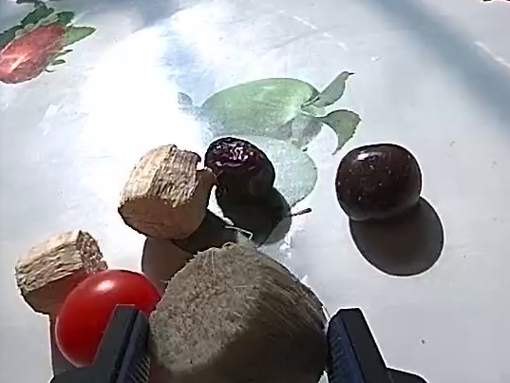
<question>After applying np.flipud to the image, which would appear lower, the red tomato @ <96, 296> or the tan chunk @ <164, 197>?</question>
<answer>the tan chunk</answer>
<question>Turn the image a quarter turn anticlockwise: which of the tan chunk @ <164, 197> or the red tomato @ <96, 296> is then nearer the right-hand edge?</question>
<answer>the red tomato</answer>
